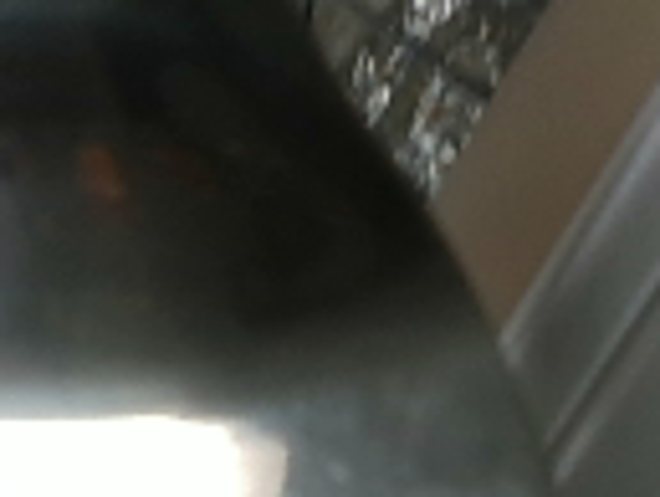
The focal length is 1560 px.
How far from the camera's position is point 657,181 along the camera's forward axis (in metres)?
0.131

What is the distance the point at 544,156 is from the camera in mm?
138

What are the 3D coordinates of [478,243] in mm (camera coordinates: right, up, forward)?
(13, 0, 139)

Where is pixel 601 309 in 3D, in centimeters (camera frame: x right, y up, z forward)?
(2.3, -0.5, 13.3)

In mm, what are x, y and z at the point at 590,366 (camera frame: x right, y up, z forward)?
(23, -10, 134)

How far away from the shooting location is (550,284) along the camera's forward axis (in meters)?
0.133

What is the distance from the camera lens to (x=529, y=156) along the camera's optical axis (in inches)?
5.47

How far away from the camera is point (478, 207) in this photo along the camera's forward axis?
141mm

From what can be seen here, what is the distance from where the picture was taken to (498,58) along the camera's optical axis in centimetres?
30.3

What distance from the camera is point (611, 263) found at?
13.2 cm

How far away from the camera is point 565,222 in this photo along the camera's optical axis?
134 millimetres

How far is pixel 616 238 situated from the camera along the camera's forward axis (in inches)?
5.19
